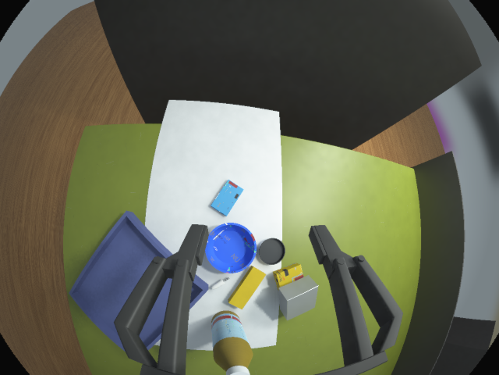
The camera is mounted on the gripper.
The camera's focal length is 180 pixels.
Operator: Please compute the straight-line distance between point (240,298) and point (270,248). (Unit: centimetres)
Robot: 11.7 cm
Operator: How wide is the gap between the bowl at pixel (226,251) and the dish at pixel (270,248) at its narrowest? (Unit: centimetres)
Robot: 1.5 cm
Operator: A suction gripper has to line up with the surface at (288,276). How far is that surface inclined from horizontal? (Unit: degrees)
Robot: 0 deg
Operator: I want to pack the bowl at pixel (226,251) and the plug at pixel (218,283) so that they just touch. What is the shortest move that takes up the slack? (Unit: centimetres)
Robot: 2.0 cm
